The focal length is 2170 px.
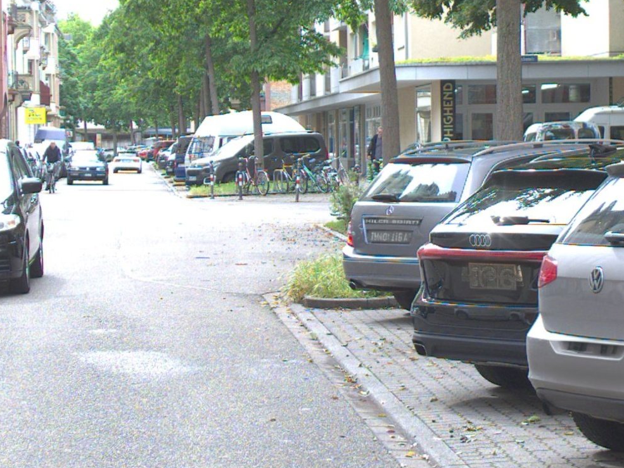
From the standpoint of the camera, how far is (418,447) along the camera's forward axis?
36.2ft

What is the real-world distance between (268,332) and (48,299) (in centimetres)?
437

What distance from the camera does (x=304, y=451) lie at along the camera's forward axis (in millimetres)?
10980

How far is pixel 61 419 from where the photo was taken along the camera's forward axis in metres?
12.2

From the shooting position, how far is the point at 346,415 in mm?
12264

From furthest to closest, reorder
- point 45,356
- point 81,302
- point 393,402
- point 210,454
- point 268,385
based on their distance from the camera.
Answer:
1. point 81,302
2. point 45,356
3. point 268,385
4. point 393,402
5. point 210,454

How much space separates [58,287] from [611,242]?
1390cm

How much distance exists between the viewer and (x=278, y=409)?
1250 centimetres

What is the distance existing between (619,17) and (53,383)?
45174mm

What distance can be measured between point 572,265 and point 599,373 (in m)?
0.53

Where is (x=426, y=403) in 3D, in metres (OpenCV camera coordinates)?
(0.67, 0.99, 12.73)

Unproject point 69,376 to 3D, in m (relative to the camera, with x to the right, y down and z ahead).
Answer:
(-1.60, 0.93, 14.31)

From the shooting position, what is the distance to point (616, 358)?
9296mm

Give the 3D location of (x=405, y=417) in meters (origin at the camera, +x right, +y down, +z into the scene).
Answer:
(0.52, 1.01, 12.07)

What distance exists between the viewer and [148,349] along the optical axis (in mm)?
16138

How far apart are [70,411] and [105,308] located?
7.54 meters

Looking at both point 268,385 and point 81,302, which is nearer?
point 268,385

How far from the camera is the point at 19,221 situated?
865 inches

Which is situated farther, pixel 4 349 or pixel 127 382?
pixel 4 349

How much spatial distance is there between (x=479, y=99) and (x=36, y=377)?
45.2 meters

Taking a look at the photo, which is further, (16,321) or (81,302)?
(81,302)

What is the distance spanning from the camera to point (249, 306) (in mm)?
19927

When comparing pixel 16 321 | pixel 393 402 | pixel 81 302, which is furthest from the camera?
pixel 81 302
